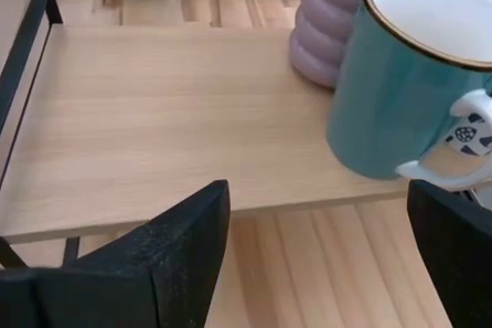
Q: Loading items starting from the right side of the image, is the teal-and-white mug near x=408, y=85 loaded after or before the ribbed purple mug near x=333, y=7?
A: before
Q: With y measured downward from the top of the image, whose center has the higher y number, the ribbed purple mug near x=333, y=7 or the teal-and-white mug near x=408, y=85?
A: the teal-and-white mug
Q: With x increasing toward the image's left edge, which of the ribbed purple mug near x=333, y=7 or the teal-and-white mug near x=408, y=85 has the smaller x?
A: the teal-and-white mug
